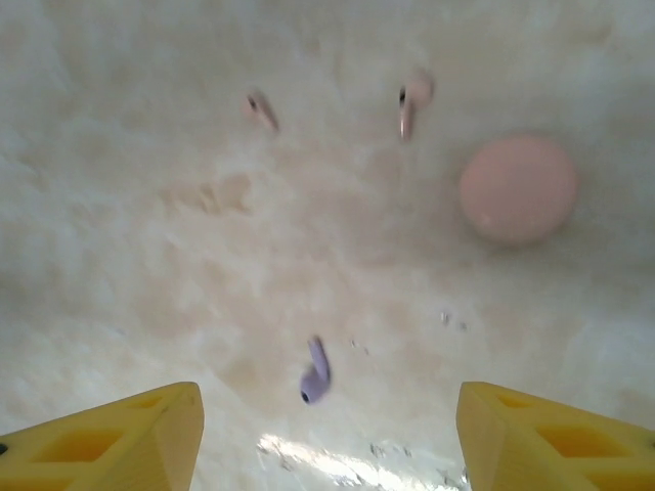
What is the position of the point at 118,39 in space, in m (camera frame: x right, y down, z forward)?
(-0.173, -0.174, 0.328)

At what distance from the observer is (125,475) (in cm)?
6.1

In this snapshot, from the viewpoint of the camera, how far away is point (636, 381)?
16.8 centimetres

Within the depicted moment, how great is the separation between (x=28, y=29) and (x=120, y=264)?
273 millimetres

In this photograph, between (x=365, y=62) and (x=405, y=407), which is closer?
(x=405, y=407)

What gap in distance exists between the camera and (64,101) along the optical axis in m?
0.346

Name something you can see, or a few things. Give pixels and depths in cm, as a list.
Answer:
- shut round pink case (517,188): 17.7 cm

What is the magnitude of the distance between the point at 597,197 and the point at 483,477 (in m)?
0.154

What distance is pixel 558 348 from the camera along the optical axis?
18.1 cm

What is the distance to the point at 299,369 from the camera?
0.230 metres

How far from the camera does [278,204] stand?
9.77 inches

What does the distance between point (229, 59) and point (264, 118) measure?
6.3cm

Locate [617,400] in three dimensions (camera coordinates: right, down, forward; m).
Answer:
(0.123, 0.064, 0.169)

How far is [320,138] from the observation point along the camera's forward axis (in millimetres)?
242

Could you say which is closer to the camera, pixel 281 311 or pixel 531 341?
pixel 531 341

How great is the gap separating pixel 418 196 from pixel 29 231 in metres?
0.334

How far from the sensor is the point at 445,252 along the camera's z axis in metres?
0.205

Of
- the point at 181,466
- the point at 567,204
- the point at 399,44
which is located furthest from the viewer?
the point at 399,44
